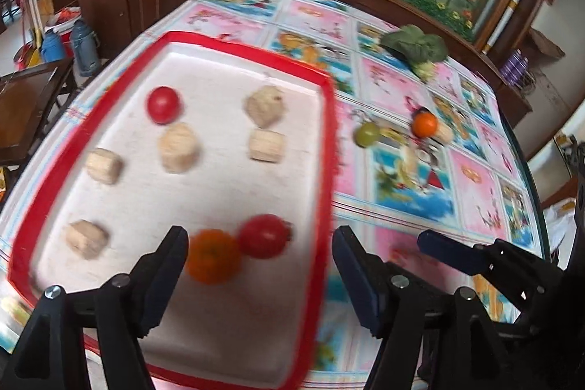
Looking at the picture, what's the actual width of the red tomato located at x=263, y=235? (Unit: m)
0.034 meters
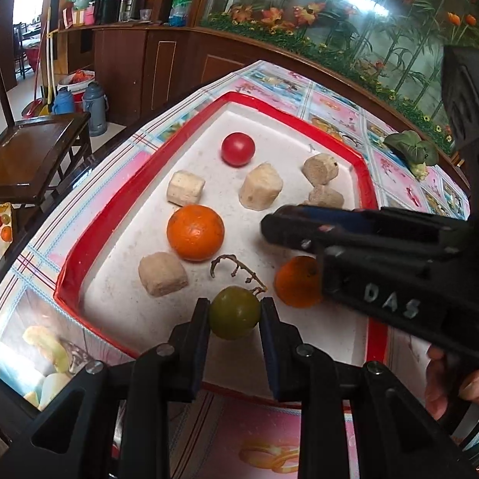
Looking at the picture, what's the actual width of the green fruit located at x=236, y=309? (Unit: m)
0.027 meters
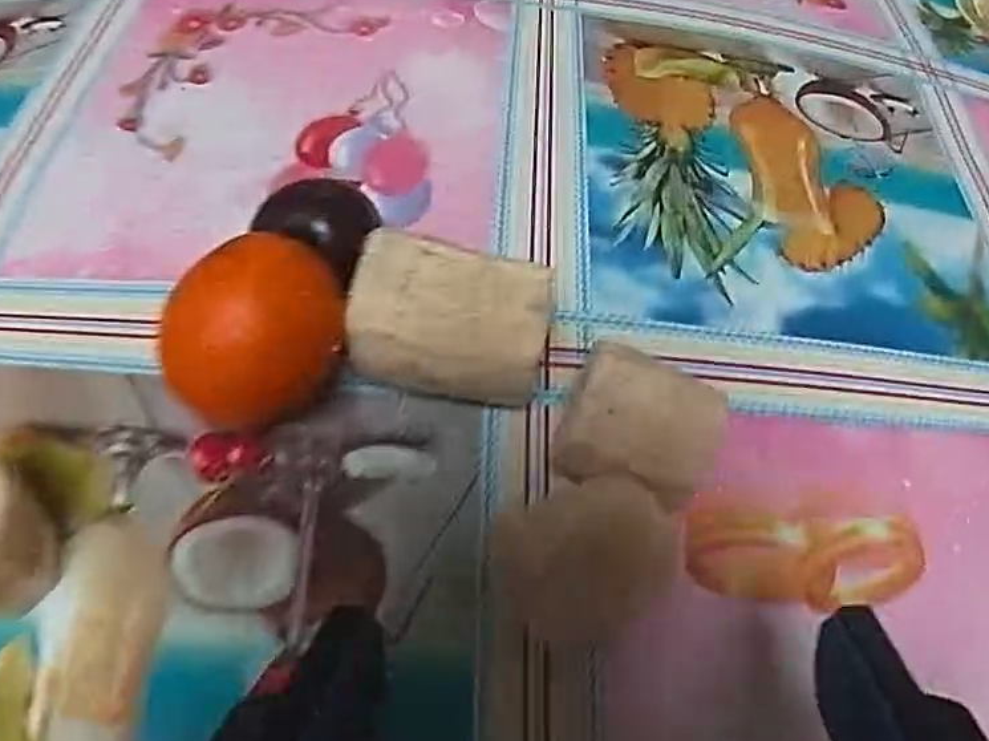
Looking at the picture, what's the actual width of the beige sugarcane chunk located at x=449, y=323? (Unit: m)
0.035 meters
